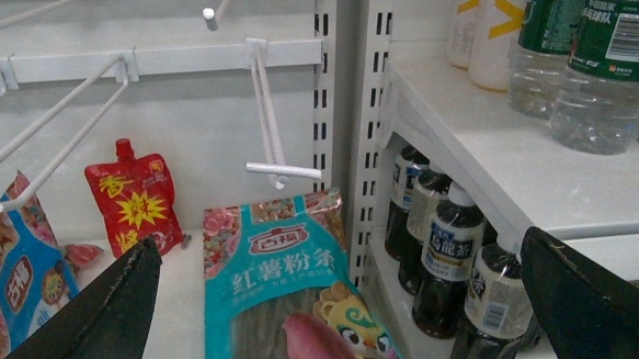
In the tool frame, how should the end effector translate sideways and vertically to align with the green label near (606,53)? right 21.2 centimeters; down 2.2 centimeters
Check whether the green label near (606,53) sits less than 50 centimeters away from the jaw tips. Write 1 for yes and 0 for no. 1
